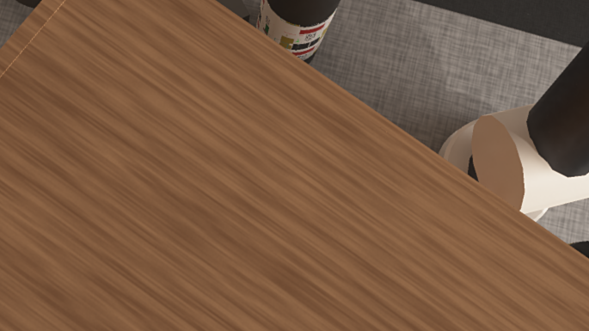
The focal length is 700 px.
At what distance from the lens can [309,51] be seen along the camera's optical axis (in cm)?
76.6

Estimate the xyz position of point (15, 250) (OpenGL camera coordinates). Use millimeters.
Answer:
(-89, -27, -220)

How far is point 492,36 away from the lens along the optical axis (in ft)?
2.857

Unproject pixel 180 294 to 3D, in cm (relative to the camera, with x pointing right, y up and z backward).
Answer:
(-3.7, -4.1, -22.4)

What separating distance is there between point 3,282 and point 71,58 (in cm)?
7.7

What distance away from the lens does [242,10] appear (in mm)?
782

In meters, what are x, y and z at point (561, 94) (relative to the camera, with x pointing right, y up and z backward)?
(0.217, 0.058, -0.579)

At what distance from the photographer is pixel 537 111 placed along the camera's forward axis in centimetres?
62.6

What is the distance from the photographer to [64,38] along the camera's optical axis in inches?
9.25

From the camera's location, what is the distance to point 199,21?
24.2 cm

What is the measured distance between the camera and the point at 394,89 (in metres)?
0.841

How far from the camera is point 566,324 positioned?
0.239 metres

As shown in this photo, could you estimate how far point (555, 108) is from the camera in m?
0.591
